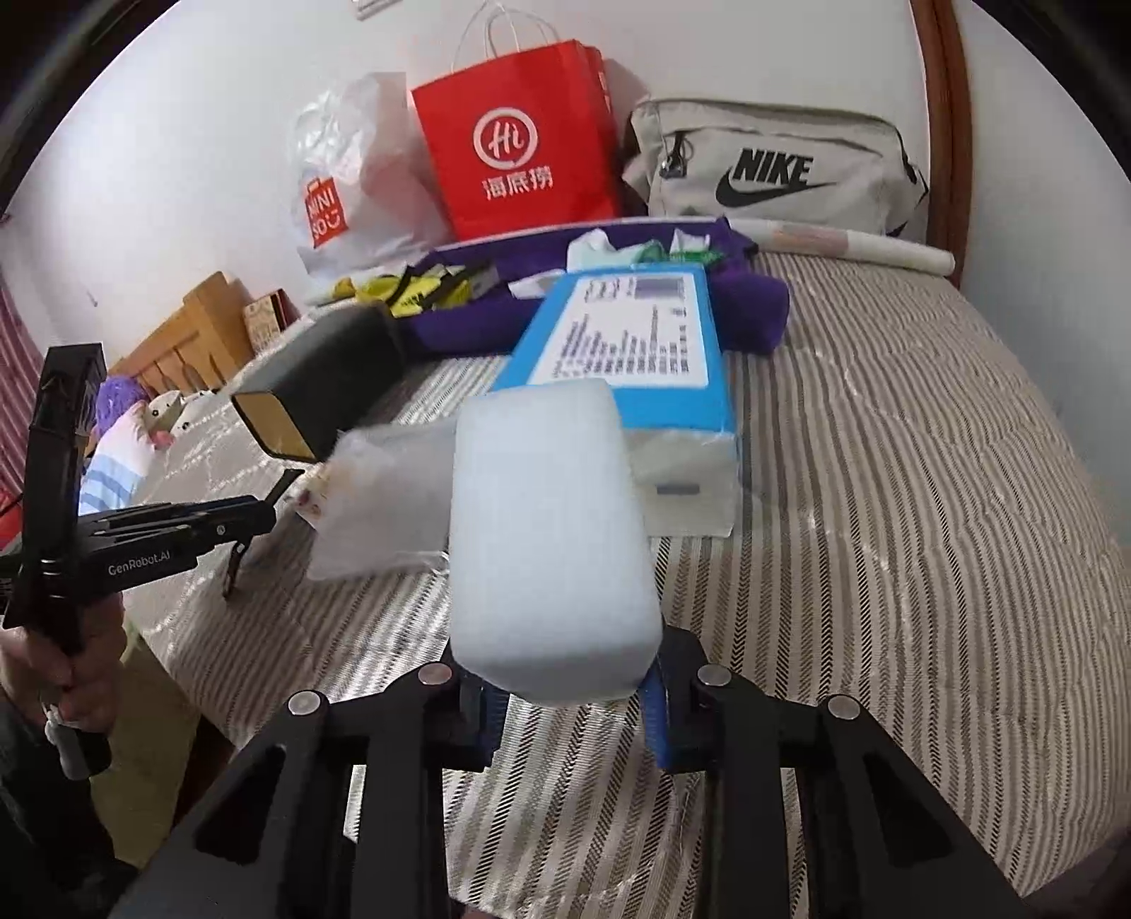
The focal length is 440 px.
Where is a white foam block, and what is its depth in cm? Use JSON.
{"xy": [555, 607], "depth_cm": 6.9}
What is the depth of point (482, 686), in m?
0.077
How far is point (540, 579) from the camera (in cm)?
7.2
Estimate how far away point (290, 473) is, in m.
0.240
